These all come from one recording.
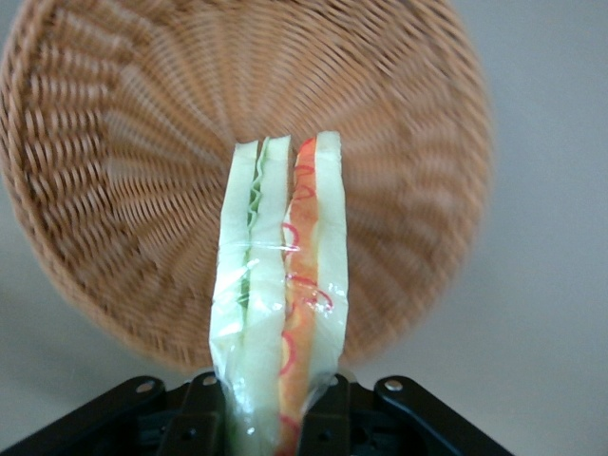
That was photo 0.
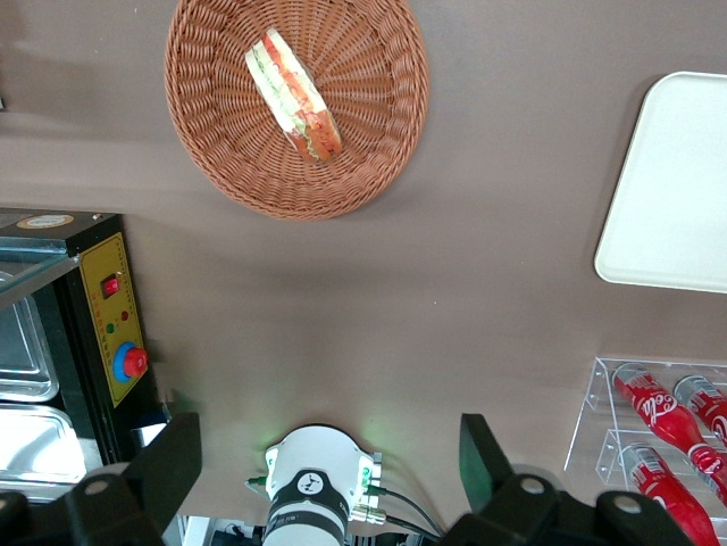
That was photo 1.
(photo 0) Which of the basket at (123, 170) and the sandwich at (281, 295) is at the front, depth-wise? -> the sandwich
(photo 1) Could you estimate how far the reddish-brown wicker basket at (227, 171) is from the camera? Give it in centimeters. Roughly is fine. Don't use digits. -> fifty-five centimetres
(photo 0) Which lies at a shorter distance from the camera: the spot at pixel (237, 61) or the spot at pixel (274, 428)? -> the spot at pixel (274, 428)
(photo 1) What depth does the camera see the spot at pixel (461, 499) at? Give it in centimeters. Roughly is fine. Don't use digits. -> eighty centimetres
